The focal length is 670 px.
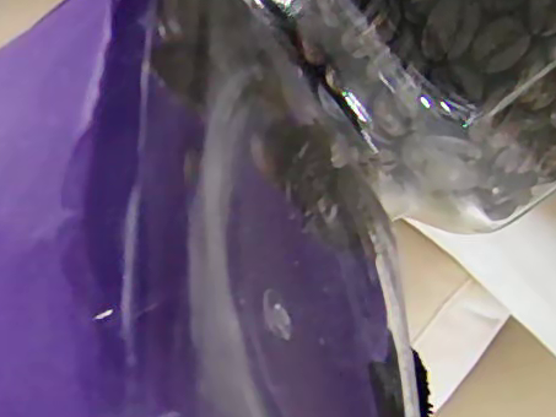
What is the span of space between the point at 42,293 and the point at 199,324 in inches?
0.60

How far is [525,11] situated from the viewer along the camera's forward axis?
0.451 feet

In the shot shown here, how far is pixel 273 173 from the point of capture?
3.45 inches

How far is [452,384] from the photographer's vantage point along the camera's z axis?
42.0 centimetres

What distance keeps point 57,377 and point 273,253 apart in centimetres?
3.4

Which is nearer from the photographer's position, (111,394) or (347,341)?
(111,394)

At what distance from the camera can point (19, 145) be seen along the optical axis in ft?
0.23

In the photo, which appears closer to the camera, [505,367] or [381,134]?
[381,134]

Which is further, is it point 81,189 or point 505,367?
point 505,367

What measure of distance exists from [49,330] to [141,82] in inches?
1.09

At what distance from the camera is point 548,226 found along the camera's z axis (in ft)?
1.48

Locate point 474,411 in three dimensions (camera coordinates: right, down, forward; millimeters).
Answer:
(108, 116, 410)

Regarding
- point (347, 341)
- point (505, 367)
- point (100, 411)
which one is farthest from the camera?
point (505, 367)

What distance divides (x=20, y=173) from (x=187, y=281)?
0.02 meters

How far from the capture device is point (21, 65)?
0.249ft

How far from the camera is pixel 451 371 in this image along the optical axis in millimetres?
424

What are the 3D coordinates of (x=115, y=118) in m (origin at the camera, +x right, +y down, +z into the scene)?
(-0.016, -0.009, 0.068)

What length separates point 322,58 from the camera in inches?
5.64

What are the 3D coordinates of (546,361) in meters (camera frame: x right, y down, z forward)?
(0.146, 0.088, 0.420)

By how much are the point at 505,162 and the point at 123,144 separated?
106mm

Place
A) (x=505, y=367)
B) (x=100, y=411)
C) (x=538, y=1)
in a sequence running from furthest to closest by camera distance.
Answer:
1. (x=505, y=367)
2. (x=538, y=1)
3. (x=100, y=411)

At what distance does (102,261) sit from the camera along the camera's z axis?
60mm

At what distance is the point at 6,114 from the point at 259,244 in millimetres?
32
